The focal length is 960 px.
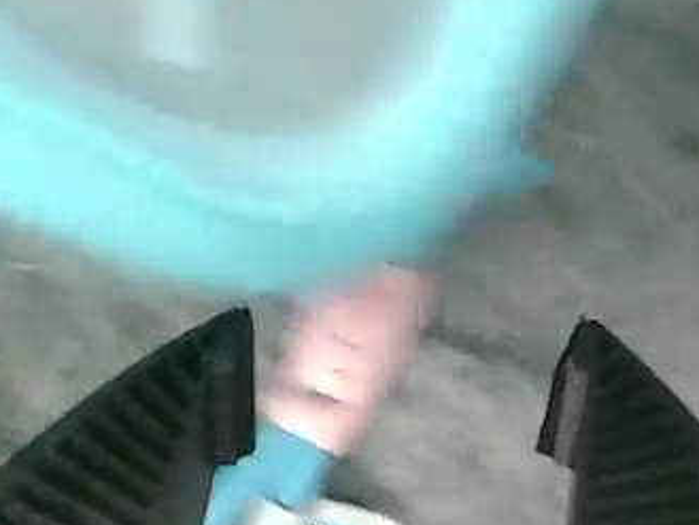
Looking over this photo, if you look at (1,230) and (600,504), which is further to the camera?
(1,230)

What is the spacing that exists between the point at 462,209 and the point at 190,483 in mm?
63

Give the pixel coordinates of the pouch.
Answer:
(168, 1)

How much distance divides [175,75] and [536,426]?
0.081 m

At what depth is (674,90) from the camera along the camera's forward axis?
0.467ft

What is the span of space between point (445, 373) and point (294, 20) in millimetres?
61

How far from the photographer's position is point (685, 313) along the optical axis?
15.5 centimetres

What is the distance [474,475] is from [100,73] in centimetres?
9.0

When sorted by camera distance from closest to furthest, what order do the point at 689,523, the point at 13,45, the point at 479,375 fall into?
the point at 689,523 < the point at 13,45 < the point at 479,375

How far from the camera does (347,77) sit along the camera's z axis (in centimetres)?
14.5

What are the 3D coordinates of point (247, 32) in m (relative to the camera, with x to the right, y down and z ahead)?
(-0.015, -0.035, 0.143)

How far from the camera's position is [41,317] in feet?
0.511

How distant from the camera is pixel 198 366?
0.120 meters

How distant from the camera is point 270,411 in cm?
16.2

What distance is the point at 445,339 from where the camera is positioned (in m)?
0.157

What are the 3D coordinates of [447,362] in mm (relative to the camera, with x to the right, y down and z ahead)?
(16, 16, 159)

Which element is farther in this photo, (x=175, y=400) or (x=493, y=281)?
(x=493, y=281)

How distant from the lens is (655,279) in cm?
15.3
